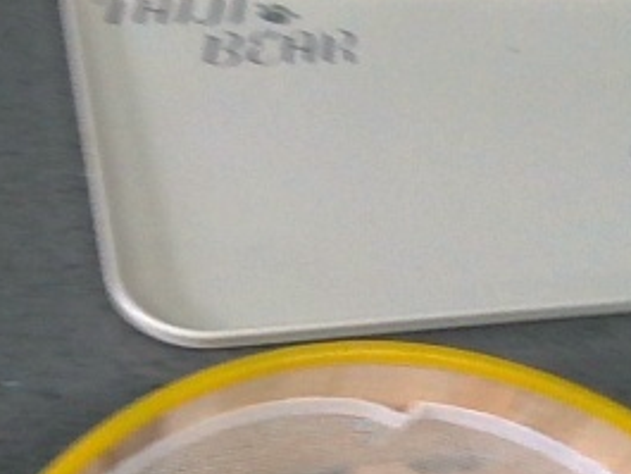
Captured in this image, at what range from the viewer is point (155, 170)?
41.4cm

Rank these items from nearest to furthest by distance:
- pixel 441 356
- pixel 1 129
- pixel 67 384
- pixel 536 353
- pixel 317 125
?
1. pixel 441 356
2. pixel 67 384
3. pixel 536 353
4. pixel 1 129
5. pixel 317 125

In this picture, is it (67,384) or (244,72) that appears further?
(244,72)

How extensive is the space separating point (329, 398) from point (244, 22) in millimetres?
308

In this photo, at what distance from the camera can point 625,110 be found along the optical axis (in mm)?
521

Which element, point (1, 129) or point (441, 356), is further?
point (1, 129)

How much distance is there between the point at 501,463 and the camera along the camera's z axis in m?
0.28

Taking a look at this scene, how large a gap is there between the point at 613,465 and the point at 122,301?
0.17 m

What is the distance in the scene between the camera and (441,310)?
35.4 cm

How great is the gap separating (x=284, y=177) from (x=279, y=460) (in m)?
0.18

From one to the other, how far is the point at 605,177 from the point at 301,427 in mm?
258

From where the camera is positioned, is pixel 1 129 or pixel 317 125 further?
pixel 317 125

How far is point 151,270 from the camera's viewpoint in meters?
0.36

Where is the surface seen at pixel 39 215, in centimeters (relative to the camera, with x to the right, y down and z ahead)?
(-11.2, -0.9, 37.9)

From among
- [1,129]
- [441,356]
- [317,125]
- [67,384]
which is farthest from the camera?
[317,125]

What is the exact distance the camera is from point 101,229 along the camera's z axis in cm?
35.8

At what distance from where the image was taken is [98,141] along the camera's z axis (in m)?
0.42

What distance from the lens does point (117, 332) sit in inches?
13.19

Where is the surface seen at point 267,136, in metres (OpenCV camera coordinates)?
(-0.023, -0.046, 0.449)

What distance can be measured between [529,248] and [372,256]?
0.07 m

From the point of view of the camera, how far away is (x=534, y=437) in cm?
27.4

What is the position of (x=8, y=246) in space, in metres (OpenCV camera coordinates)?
(-0.120, 0.003, 0.363)

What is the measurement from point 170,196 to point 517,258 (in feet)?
0.48
